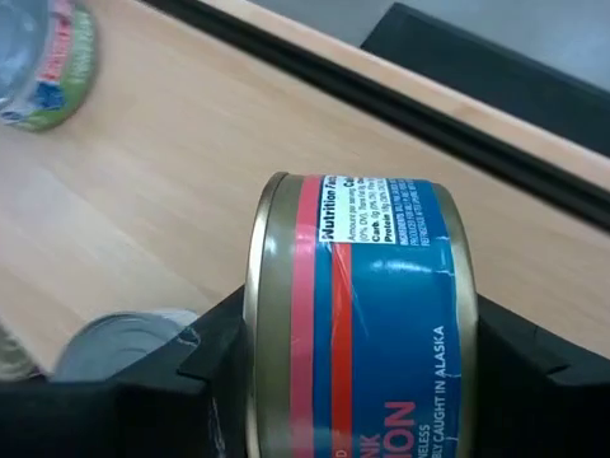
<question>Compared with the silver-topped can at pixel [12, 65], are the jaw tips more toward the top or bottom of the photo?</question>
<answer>The jaw tips are closer to the bottom edge than the silver-topped can at pixel [12, 65].</answer>
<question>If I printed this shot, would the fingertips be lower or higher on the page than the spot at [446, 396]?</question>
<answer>The fingertips are higher in the shot.</answer>
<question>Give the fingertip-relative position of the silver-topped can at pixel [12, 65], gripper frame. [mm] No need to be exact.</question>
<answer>Go 172 millimeters left, 59 millimeters up and 136 millimeters forward.</answer>
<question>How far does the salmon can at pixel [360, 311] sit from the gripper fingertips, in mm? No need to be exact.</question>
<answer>32 millimeters, roughly.</answer>
